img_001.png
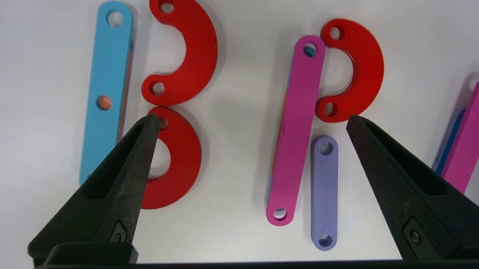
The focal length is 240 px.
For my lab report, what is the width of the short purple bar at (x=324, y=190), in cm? 2.0 centimetres
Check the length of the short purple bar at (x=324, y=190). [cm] 8.8 centimetres
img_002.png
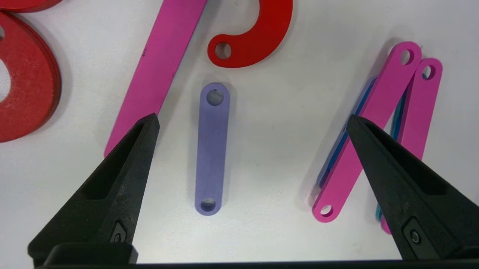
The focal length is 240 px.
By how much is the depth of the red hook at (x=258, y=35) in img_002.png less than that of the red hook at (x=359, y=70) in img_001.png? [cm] 2.4 centimetres
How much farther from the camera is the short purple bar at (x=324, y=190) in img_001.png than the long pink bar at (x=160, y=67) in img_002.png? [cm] 4.4 centimetres
